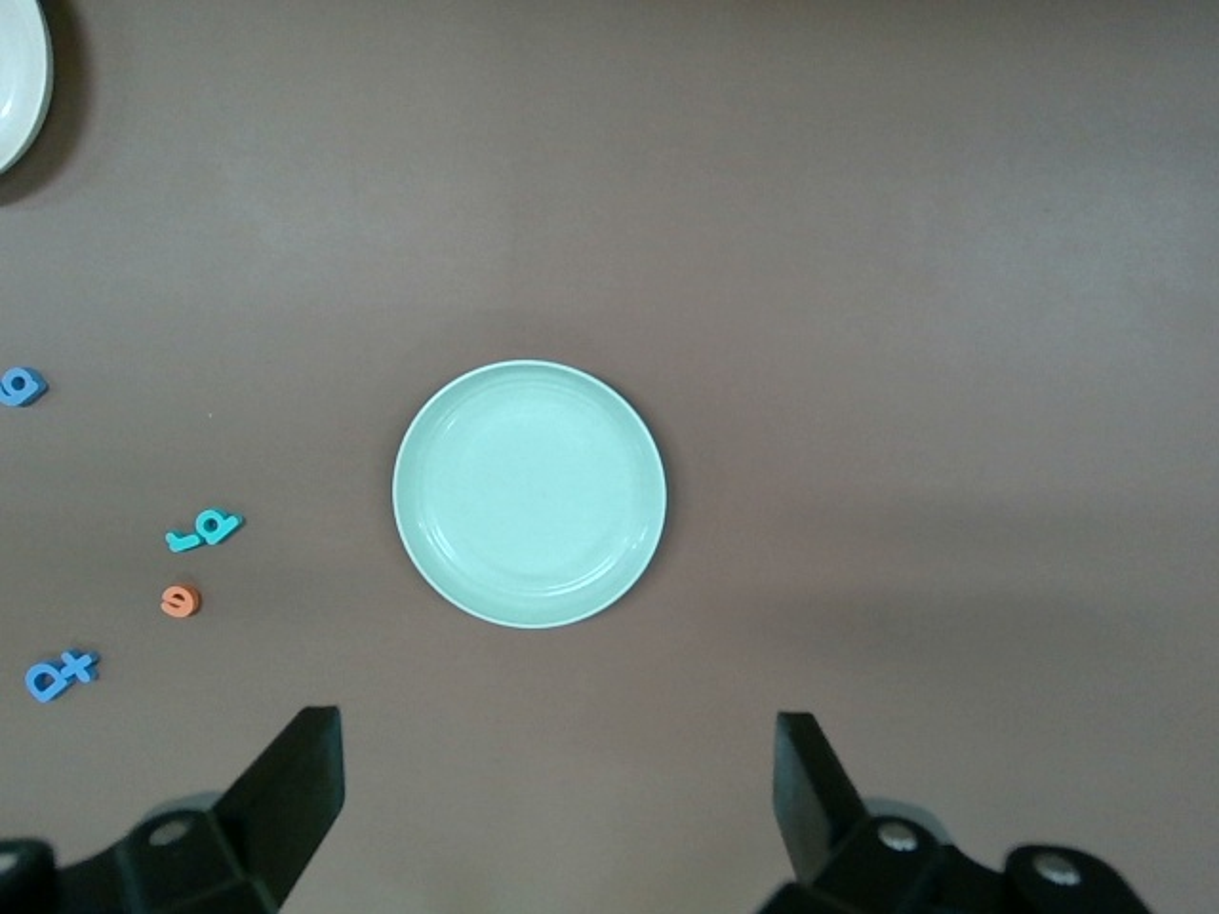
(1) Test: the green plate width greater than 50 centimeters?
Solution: No.
